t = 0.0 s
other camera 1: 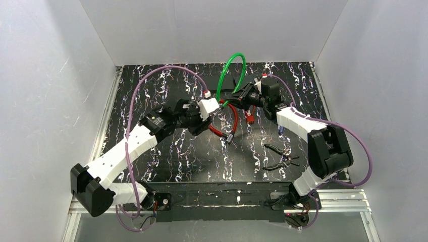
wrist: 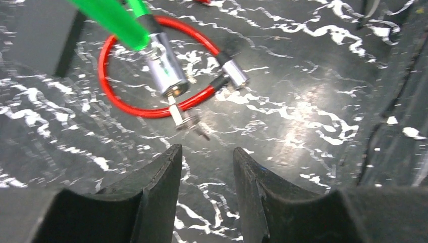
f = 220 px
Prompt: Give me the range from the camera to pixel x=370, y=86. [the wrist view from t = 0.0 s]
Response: 32.2 centimetres

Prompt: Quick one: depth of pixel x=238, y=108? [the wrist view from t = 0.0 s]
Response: 34.4 centimetres

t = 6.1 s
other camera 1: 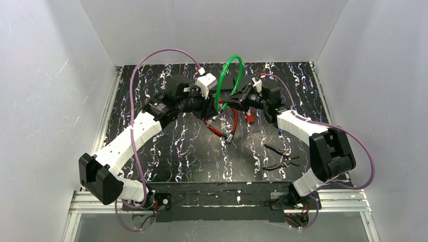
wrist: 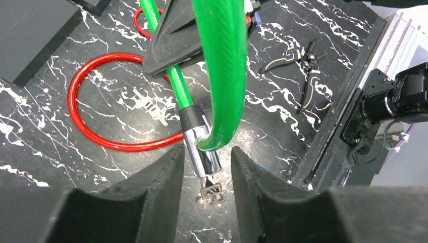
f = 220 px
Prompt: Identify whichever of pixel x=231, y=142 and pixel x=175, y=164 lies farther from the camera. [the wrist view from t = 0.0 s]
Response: pixel x=231, y=142

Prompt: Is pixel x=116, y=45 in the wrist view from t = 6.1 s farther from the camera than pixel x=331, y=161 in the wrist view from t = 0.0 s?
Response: yep

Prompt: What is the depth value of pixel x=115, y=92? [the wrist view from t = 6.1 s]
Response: 37.6 centimetres

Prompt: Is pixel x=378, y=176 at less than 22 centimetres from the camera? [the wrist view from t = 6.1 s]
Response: nope

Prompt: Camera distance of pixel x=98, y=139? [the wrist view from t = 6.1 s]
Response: 34.9 centimetres

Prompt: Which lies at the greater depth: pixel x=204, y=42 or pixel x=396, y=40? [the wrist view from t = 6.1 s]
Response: pixel x=396, y=40

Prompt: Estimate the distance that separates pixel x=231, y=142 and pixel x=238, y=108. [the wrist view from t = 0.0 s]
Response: 5.4 centimetres

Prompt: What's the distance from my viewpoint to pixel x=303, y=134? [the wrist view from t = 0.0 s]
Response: 33.1 centimetres

